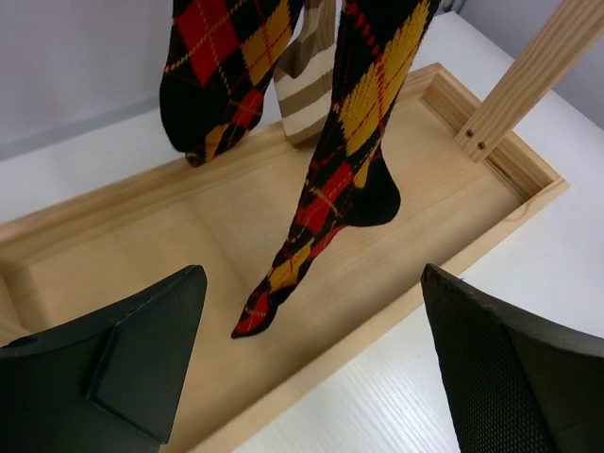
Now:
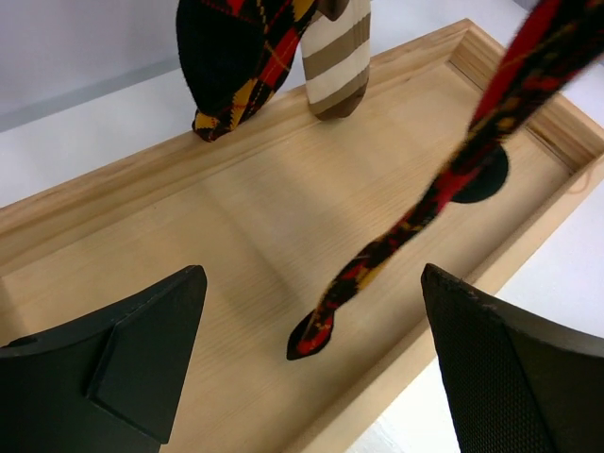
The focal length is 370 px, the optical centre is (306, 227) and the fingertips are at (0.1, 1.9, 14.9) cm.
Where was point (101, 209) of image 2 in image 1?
[109, 217]
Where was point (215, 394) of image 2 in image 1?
[191, 366]
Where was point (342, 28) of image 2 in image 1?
[310, 79]
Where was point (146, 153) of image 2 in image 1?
[147, 173]
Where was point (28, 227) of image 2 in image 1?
[52, 228]
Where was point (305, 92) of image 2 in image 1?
[282, 126]
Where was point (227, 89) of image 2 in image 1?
[198, 134]
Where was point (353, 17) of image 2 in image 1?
[320, 70]
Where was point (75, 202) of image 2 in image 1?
[89, 210]
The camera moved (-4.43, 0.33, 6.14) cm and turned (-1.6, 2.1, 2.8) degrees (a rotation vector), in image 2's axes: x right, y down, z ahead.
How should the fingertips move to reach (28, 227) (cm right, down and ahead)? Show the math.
In image 1: (52, 228)
Lens distortion: small
Corrected for the turn = (52, 228) rotated by (1.6, -2.1, -2.8) degrees = (32, 231)
Shift in x = 32 - 28 = 4 px, too small to triangulate
Depth ~ 23.1 cm
Right of the camera ~ -17.6 cm
Down from the camera ~ 0.1 cm
Offset = (right, down, depth) - fingertips = (-17.6, 0.1, 23.1) - (0.1, 1.9, 14.9) = (-17.7, -1.8, 8.2) cm
Is that point where the fingertips would close? no
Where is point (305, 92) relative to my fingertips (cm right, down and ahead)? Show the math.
In image 1: (282, 126)
Lens distortion: small
Corrected for the turn = (282, 126) rotated by (1.6, -2.1, -2.8) degrees = (263, 116)
Shift in x = 263 - 305 = -42 px
Pixels from centre = 263 - 306 = -43 px
Depth = (focal length * move right - pixels from centre * move ahead) / shift = (370 * (-4.43) - (-43) * 6.14) / (-42) = (-1639.1 - (-264.02)) / (-42) = -1375.08 / (-42) = 32.7 cm
Right of the camera = (x - centre x) * depth / focal length = (305 - 306) * 32.7 / 370 = -0.1 cm
Down from the camera = (y - centre y) * depth / focal length = (92 - 227) * 32.7 / 370 = -11.9 cm
Offset = (right, down, depth) - fingertips = (-0.1, -11.9, 32.7) - (0.1, 1.9, 14.9) = (-0.2, -13.8, 17.8) cm
Is that point where the fingertips would close? no
